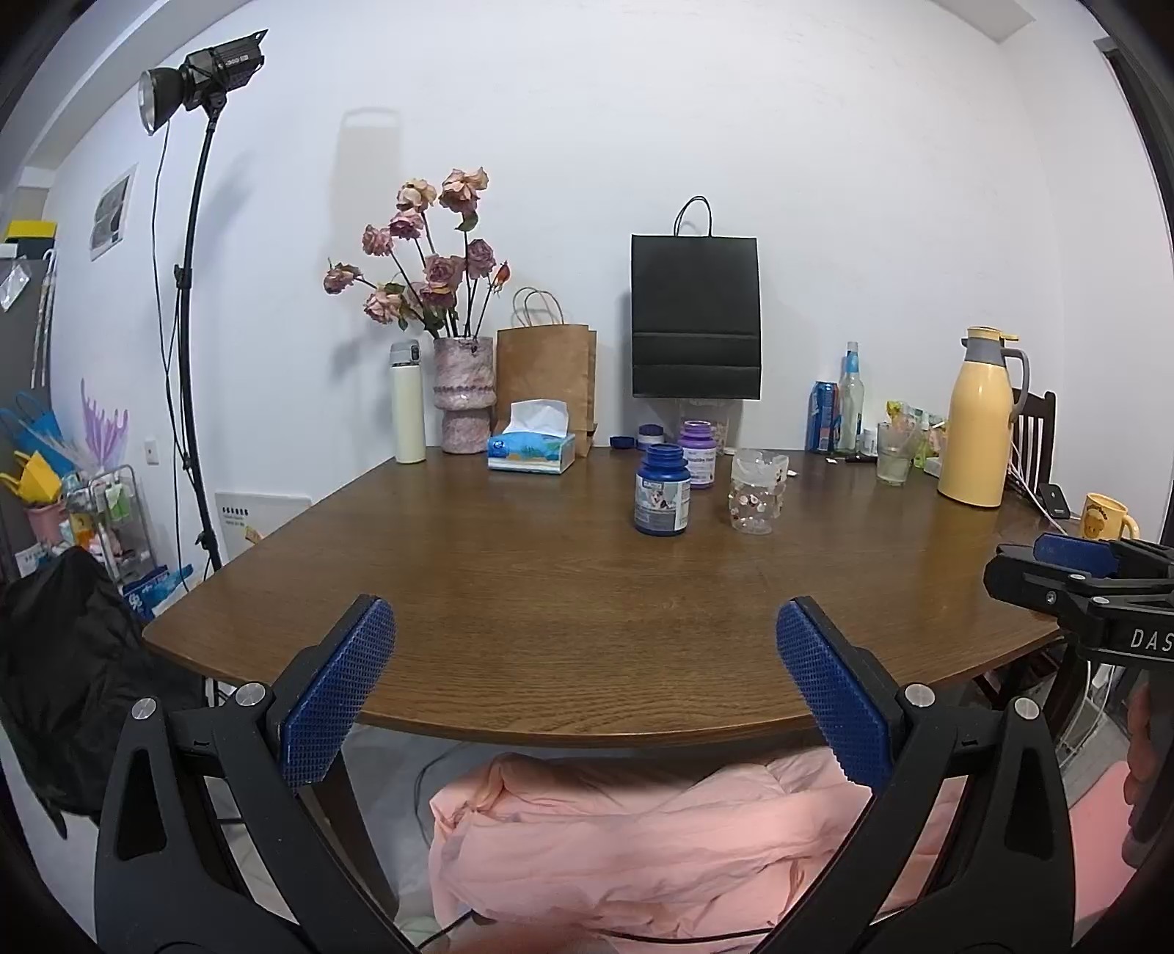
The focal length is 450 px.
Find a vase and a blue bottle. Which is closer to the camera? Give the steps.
Vase: at (461, 400), depth ≈ 85.8 cm
Blue bottle: at (662, 489), depth ≈ 49.0 cm
Comparison: 49.0 < 85.8
Closer: blue bottle
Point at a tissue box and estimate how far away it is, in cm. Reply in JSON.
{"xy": [531, 446], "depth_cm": 74.9}
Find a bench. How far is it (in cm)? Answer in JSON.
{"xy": [557, 601], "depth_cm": 37.4}
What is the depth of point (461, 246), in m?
0.881
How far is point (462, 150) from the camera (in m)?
0.825
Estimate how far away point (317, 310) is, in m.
0.927
